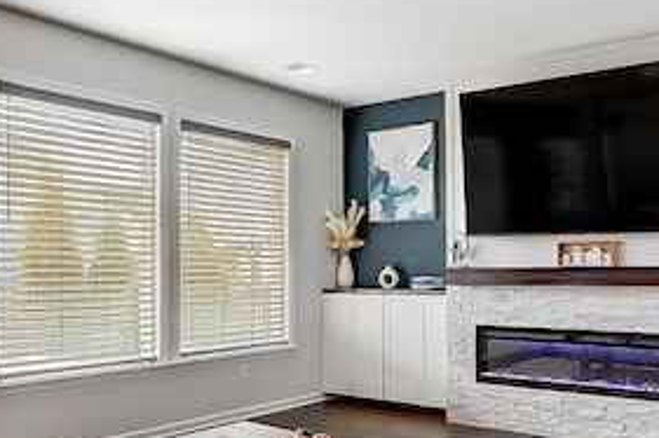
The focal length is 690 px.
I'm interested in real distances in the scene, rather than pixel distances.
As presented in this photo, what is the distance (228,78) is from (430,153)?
6.01ft

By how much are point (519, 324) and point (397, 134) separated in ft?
7.02

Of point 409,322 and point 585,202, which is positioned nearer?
point 585,202

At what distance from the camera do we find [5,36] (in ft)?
13.8

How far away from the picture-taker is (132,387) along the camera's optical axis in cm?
469

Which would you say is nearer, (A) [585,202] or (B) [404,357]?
(A) [585,202]

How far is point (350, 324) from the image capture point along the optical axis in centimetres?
613

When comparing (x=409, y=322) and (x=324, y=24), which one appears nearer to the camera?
(x=324, y=24)

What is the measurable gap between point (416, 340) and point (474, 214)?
3.89 feet

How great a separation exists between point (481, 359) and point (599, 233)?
1281mm

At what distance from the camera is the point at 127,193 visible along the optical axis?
4788 millimetres

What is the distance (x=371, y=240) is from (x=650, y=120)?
2727mm

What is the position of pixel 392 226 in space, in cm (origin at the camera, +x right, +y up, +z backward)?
(59, -9, -637)

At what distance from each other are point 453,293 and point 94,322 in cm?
269

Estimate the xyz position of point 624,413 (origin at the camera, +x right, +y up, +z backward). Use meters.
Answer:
(2.00, -1.33, -4.47)

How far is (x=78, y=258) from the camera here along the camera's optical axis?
14.6 ft

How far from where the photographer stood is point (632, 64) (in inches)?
186

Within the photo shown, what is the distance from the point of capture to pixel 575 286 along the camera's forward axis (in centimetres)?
476

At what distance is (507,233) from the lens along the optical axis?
17.1 ft

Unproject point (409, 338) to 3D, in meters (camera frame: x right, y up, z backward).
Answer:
(0.68, -1.04, -5.74)

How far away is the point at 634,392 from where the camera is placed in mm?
4504
